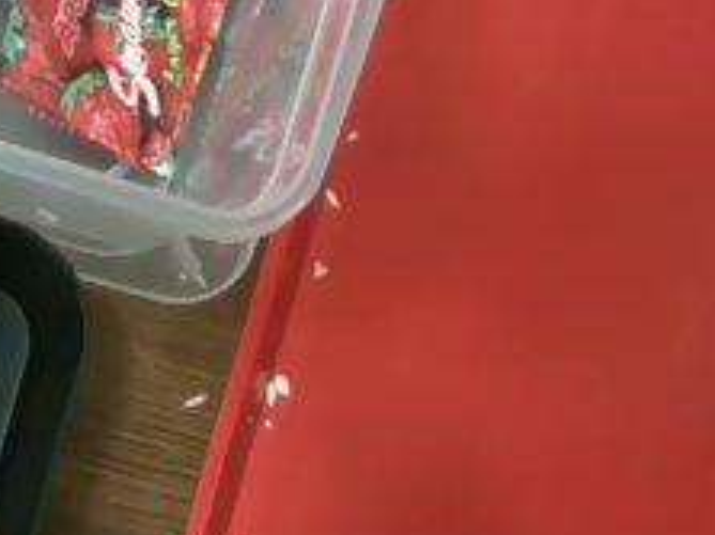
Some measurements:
pixel (213,347) camera range: 0.290 meters
pixel (274,312) z distance from camera: 0.295 meters
pixel (30,523) distance from lens: 0.248 meters
depth reading for pixel (222,398): 0.290 meters
depth of pixel (556,379): 0.329 meters
